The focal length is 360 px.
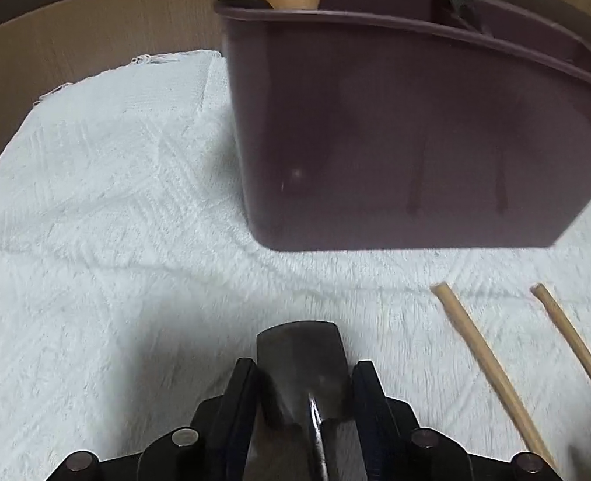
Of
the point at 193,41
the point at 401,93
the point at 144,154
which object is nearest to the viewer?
the point at 401,93

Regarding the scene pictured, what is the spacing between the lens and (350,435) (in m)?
0.11

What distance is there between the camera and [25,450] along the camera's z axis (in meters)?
0.10

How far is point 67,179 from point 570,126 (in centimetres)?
25.8

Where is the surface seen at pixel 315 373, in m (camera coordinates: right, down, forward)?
(0.006, 0.041, 0.107)

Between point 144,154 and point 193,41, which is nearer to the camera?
point 144,154

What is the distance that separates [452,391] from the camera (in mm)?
123

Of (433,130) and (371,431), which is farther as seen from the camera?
(433,130)

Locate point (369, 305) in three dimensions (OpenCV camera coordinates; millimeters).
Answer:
(31, 27, 146)

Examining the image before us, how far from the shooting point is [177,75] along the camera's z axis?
0.24 m

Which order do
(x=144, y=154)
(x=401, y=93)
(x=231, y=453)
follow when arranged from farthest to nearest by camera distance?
(x=144, y=154)
(x=401, y=93)
(x=231, y=453)

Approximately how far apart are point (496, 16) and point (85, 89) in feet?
0.98

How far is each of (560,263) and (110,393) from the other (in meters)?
0.23

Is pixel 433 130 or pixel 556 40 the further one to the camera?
pixel 556 40

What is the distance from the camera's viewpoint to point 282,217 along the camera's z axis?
14.2cm

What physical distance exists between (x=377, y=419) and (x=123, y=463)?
6.6 centimetres

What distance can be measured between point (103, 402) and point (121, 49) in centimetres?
26.4

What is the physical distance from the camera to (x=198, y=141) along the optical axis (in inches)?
8.18

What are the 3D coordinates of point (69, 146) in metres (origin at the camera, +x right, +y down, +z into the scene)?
(-0.157, -0.069, 0.208)

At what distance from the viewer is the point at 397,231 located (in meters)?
0.15

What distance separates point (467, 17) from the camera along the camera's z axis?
12.4 centimetres

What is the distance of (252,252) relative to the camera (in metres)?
0.16

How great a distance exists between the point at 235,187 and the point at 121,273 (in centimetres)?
7.2
